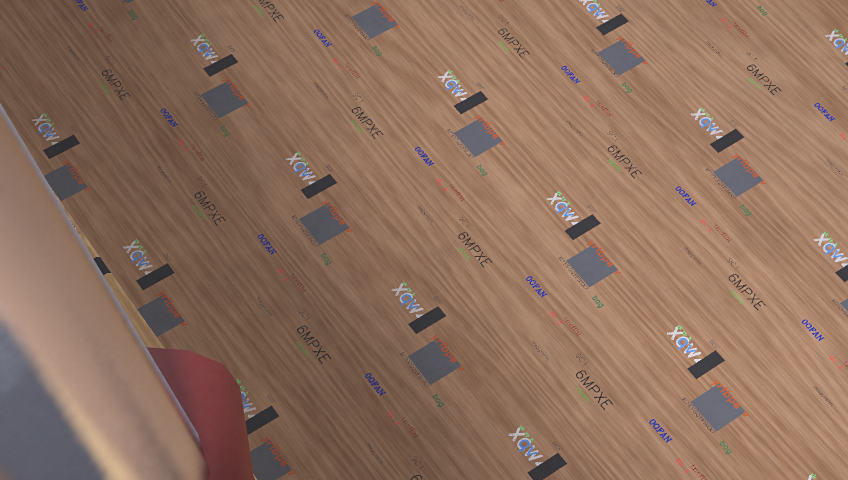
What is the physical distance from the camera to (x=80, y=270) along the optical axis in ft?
1.785

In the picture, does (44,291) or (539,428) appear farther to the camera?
(539,428)

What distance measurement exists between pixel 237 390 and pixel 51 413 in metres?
0.191

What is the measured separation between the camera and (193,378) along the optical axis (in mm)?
711

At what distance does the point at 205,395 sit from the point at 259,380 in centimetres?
88.3

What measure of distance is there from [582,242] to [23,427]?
3.821ft

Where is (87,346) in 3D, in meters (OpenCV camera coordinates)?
(-0.111, 0.035, 0.555)

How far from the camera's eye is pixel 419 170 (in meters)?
1.728

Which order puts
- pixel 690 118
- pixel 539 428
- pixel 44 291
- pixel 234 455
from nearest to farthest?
pixel 44 291 → pixel 234 455 → pixel 539 428 → pixel 690 118

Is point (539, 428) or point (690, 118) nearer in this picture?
point (539, 428)

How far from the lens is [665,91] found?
5.873ft

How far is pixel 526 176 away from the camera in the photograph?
5.663ft

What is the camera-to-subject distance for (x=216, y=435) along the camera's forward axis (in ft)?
2.312

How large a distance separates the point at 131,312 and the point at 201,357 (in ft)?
0.599

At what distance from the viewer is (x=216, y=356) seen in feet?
5.262

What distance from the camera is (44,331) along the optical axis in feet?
1.736

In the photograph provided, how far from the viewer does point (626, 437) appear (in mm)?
1565

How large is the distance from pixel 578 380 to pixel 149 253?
1.445 feet

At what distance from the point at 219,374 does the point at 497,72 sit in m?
1.111

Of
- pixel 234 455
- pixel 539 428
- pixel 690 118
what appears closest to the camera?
pixel 234 455

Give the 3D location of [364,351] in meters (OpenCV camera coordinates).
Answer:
(-0.057, 0.107, 1.610)

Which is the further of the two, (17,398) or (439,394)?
(439,394)

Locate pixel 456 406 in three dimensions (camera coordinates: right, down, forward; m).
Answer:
(0.030, 0.156, 1.579)
